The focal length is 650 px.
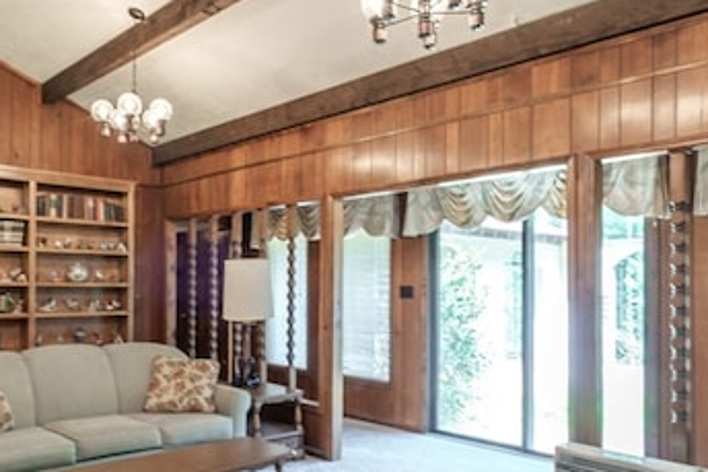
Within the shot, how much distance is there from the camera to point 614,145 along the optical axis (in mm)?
3843

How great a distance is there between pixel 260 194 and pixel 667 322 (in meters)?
3.39

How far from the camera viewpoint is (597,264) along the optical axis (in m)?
3.90

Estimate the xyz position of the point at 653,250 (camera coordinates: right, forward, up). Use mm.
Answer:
(2152, 5125, -126)

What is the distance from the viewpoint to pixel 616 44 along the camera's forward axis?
3.86 m

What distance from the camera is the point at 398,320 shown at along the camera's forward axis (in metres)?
6.61

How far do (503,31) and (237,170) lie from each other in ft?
9.46

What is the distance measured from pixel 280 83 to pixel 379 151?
3.49 feet

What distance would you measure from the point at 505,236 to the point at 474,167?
6.35 ft

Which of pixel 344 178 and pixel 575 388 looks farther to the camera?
pixel 344 178

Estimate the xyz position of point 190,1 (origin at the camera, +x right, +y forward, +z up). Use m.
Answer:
(-1.07, 4.23, 1.51)

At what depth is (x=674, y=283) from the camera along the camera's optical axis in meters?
3.70

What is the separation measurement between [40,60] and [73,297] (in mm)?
2302

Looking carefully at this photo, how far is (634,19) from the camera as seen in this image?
371 cm

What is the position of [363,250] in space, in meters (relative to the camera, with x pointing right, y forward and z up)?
(0.07, 7.01, -0.17)

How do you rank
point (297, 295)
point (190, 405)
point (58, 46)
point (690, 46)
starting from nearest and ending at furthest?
1. point (690, 46)
2. point (190, 405)
3. point (58, 46)
4. point (297, 295)

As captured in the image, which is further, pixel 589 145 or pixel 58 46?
pixel 58 46

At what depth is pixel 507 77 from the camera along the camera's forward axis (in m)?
4.29

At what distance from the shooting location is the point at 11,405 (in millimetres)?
3906

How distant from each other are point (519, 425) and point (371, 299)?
6.30ft

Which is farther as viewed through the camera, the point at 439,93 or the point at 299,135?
the point at 299,135

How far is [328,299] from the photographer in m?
5.31

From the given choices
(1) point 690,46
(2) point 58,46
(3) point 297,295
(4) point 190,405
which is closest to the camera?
(1) point 690,46
